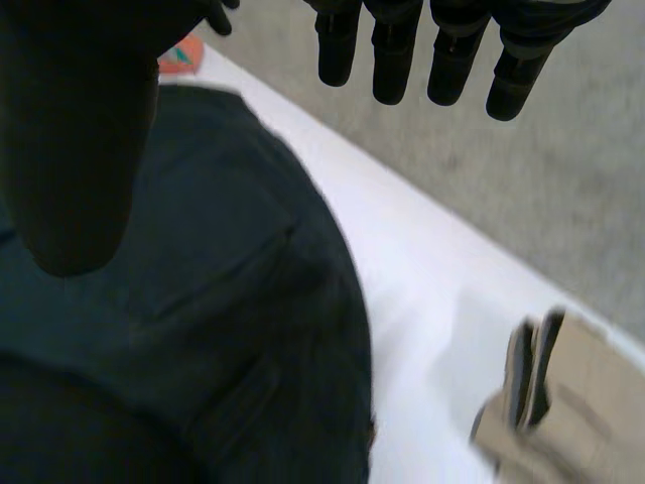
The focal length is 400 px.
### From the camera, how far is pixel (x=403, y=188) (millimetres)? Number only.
695

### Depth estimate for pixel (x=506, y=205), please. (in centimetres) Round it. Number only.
65

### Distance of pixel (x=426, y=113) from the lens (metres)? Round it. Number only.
0.67

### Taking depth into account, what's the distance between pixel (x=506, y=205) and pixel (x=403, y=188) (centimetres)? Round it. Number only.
17

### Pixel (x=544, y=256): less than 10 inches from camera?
no

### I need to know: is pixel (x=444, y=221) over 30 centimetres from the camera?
yes

